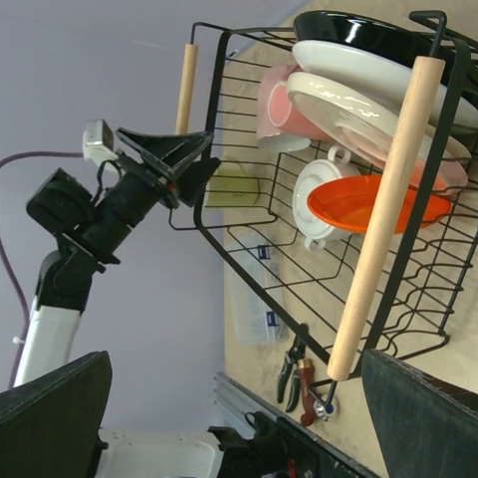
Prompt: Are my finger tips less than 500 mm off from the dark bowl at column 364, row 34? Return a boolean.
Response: true

